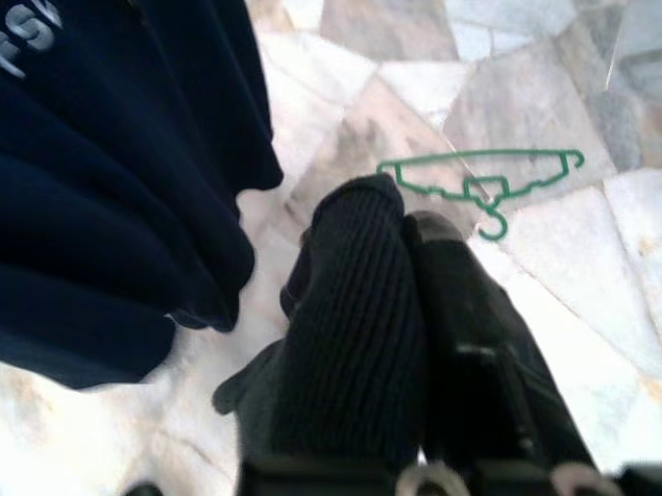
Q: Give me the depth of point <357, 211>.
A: 75 mm.
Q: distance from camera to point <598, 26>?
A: 877 mm.
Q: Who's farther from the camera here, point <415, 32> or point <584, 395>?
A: Point <415, 32>.
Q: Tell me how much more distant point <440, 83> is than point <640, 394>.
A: 187 mm.
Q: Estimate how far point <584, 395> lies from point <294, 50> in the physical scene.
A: 841 mm.
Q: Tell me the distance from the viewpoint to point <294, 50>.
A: 893 mm.
